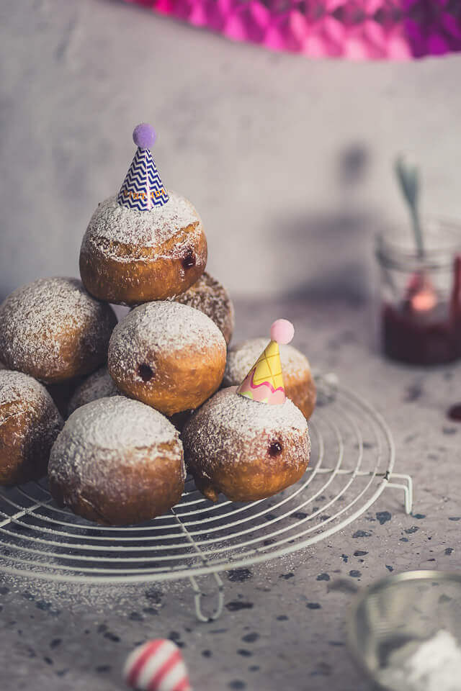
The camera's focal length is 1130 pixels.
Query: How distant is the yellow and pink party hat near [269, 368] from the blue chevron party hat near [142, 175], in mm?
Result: 132 millimetres
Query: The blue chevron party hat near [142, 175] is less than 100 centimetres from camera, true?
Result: Yes
